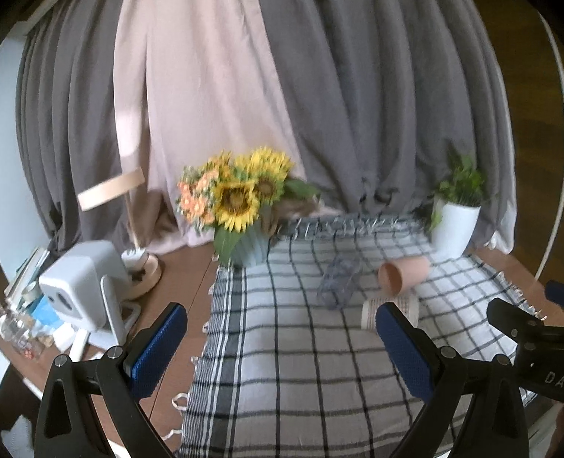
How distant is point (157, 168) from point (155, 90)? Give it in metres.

Approximately 0.241 metres.

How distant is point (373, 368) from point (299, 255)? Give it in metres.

Approximately 0.356 metres.

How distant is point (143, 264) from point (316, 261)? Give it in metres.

Approximately 0.472 metres.

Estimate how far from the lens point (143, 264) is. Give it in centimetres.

Roughly 54.6 centimetres from the viewpoint.

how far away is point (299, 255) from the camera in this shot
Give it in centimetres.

59.6 centimetres.

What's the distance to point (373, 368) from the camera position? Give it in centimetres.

28.4 centimetres or so.

